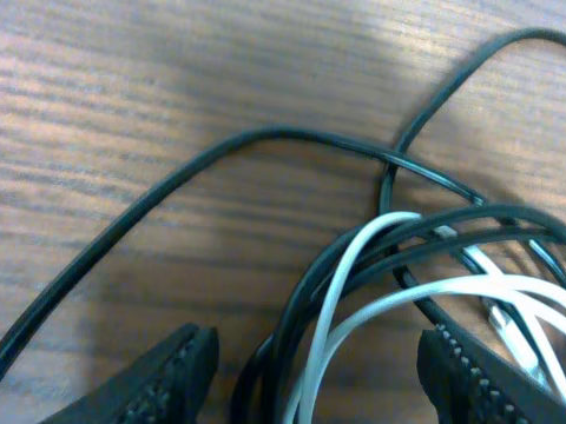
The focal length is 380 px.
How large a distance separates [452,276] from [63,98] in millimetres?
127

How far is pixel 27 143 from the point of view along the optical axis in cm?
10.6

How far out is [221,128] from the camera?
11.8cm

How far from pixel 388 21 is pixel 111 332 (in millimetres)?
138

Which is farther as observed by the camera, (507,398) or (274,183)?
(274,183)

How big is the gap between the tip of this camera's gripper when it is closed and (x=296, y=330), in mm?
8

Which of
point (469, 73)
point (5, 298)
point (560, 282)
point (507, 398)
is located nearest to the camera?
point (507, 398)

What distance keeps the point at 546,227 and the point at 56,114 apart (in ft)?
0.497

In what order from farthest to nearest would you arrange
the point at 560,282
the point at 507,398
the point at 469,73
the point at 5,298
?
1. the point at 469,73
2. the point at 560,282
3. the point at 5,298
4. the point at 507,398

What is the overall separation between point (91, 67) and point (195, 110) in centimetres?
3.1

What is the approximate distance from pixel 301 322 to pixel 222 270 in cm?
2.6

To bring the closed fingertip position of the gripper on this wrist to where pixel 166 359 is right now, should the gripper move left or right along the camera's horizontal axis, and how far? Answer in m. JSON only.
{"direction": "left", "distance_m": 0.030}

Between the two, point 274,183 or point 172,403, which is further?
point 274,183

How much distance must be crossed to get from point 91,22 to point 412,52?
0.353 ft

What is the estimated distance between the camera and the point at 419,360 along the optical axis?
0.098 m

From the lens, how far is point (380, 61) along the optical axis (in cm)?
13.6

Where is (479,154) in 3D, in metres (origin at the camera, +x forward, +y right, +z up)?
(0.135, 0.073, 0.021)

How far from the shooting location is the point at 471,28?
0.493 ft

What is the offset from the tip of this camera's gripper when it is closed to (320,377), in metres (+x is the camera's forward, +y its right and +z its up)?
(0.008, 0.002, -0.011)

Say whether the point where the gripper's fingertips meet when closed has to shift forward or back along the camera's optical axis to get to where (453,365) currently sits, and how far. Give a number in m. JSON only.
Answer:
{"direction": "back", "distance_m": 0.022}

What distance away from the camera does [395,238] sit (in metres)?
0.106

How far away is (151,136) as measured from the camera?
11.3cm

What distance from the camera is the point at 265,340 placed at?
10.4 centimetres

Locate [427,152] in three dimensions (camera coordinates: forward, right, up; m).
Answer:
(0.131, 0.051, 0.021)

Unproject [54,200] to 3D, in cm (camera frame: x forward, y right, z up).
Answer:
(10.4, -5.8, 0.3)

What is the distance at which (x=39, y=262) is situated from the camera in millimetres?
100
